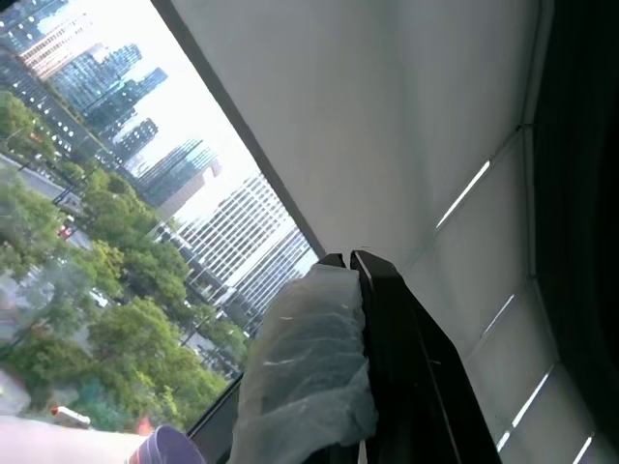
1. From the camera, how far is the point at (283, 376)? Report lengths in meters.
Looks like 0.062 meters.
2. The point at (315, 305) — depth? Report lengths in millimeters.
73 millimeters from the camera.
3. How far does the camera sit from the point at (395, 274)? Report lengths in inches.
Roughly 3.2 inches.
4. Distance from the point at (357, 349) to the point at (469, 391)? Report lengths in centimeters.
I'd say 1.9 centimeters.
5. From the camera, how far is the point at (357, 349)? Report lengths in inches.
It's 2.6 inches away.
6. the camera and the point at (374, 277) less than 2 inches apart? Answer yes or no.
no
